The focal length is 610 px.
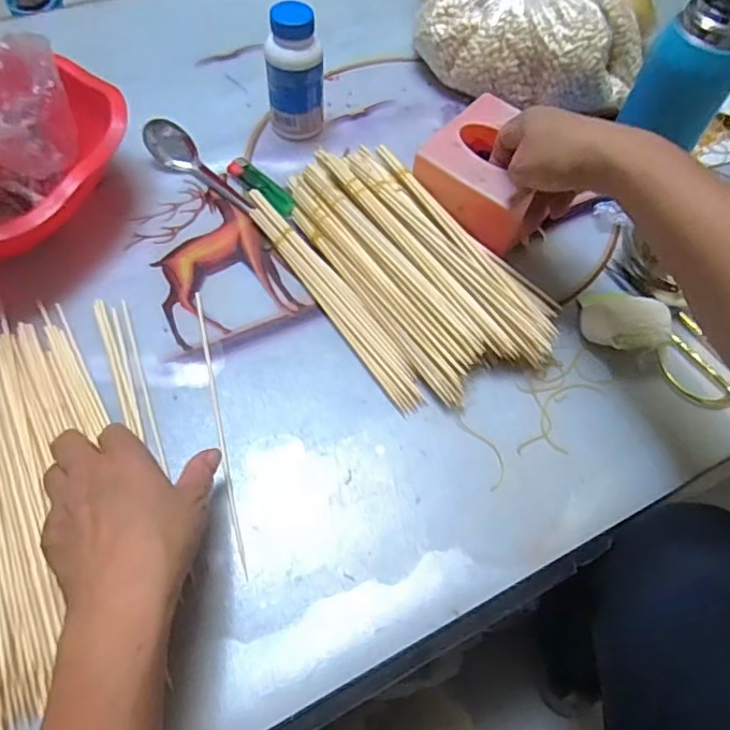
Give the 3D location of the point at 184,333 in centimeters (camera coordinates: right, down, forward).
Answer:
(-15.7, -2.8, 53.2)

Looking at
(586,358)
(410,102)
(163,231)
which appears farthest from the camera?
(410,102)

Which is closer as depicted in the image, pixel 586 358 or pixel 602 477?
pixel 602 477

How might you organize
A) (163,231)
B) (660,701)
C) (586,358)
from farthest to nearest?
1. (163,231)
2. (586,358)
3. (660,701)

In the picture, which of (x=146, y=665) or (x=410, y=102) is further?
(x=410, y=102)

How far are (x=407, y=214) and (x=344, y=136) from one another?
17.5cm

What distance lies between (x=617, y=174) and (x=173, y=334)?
373 mm

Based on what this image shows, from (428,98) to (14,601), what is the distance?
629 millimetres

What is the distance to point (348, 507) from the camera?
0.459 metres

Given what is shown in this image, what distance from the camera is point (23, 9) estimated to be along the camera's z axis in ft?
2.741

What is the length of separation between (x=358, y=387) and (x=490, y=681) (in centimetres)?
50.7

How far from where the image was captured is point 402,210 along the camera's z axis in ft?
1.795

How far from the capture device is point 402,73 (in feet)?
2.348

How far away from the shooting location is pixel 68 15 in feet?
2.606

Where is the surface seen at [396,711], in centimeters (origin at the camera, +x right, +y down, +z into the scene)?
(3.8, 41.4, 74.6)

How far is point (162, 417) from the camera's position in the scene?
0.487 meters

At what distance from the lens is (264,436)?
48.3 cm

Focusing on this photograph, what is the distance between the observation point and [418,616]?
1.386 feet

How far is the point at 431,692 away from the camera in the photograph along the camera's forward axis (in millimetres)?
756

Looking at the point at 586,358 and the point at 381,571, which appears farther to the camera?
the point at 586,358

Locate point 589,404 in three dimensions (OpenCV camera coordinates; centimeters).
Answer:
(18.9, 3.3, 50.9)

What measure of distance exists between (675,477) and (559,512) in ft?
0.344

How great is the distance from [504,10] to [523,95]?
88mm
